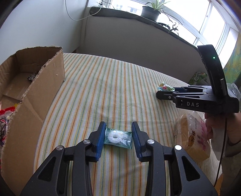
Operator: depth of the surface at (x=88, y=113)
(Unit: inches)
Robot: about 4.8 inches
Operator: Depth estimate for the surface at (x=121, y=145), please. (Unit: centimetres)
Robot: about 9.9 centimetres
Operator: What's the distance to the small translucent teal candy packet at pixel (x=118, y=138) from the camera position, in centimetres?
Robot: about 10.3 centimetres
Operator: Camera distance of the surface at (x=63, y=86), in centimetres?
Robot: about 14.0 centimetres
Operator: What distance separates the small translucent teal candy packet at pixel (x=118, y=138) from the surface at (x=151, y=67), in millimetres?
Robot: about 699 millimetres
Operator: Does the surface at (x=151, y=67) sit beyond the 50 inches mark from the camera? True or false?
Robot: false
